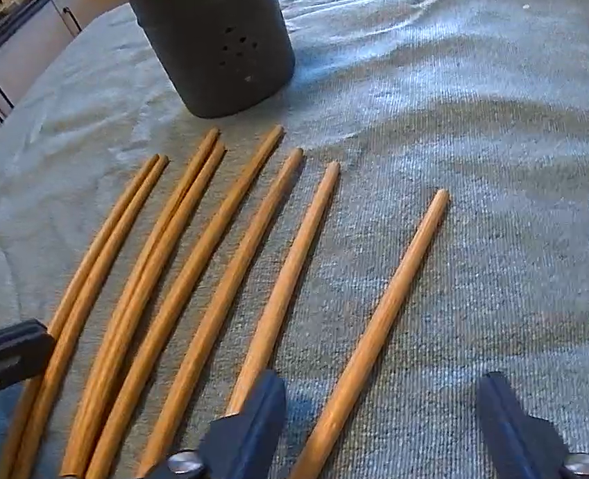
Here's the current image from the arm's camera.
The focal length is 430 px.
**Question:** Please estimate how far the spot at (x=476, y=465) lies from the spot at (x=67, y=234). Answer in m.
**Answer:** 0.237 meters

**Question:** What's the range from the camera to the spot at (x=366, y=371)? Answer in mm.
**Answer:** 127 millimeters

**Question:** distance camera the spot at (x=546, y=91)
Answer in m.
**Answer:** 0.175 meters

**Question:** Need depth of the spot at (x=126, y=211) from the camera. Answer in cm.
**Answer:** 21.4 centimeters

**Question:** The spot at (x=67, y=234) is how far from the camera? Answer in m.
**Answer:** 0.230 meters

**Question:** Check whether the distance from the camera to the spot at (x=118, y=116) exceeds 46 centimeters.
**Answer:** No

